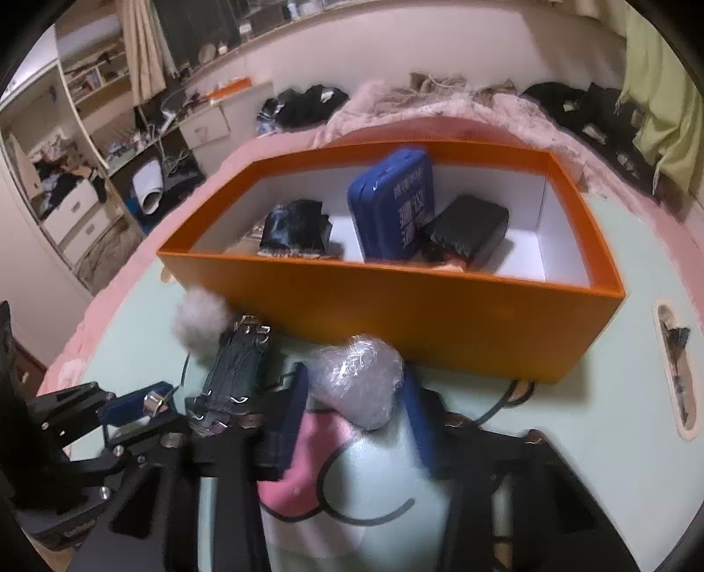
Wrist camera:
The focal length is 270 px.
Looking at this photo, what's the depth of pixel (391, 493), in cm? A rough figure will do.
Looks like 10 centimeters.
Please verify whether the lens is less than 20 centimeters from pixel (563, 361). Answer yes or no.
yes
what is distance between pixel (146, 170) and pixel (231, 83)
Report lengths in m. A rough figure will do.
Around 0.76 meters, point to point.
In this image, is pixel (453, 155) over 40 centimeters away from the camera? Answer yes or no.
no
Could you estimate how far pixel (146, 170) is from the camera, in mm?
I'd estimate 1230 millimeters.
